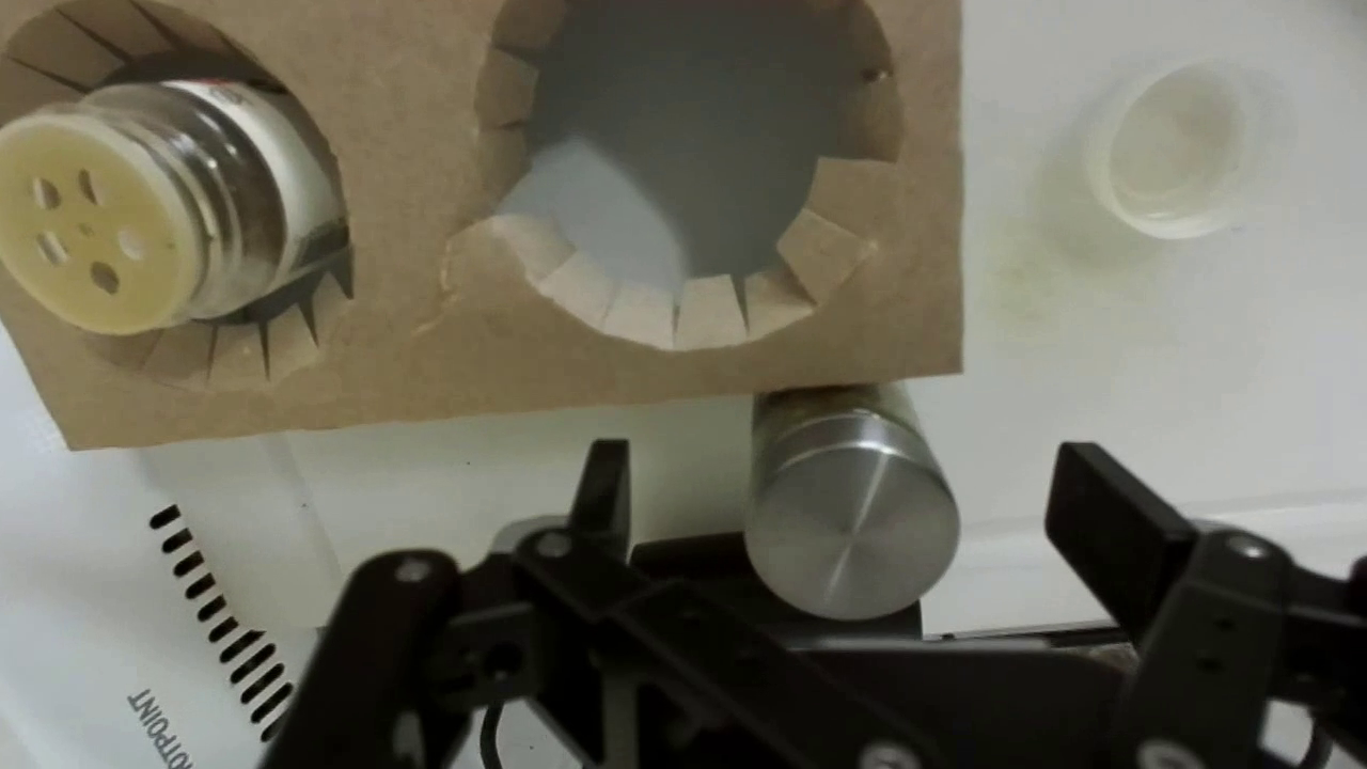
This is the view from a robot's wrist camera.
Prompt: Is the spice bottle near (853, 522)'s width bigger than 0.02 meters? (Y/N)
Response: Y.

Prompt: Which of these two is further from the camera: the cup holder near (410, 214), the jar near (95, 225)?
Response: The cup holder is further.

